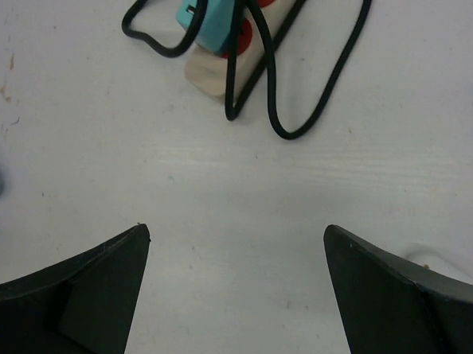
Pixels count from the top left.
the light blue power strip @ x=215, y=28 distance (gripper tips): 155 millimeters.
